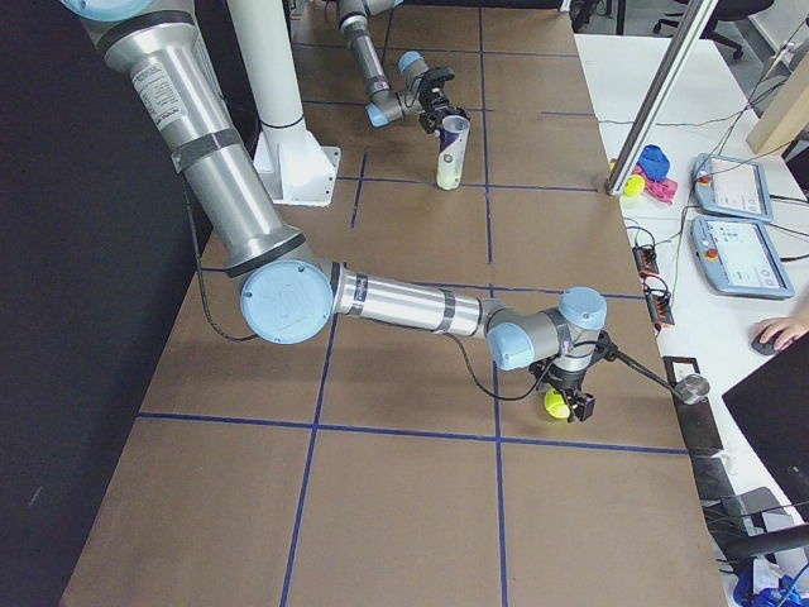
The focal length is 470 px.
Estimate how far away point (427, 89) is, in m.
1.33
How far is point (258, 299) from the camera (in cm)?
59.4
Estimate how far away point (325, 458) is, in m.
0.98
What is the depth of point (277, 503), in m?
0.93
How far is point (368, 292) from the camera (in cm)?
79.3
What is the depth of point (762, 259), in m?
1.42
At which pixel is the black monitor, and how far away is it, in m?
(774, 405), 0.877 m
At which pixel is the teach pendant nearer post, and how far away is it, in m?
(738, 189), 1.846 m
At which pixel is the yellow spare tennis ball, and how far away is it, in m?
(636, 186), 1.548 m
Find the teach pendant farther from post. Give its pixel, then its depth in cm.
(738, 258), 142.0 cm
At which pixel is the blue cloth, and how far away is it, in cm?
(652, 159), 168.3 cm
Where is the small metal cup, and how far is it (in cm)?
(690, 390), 108.2 cm
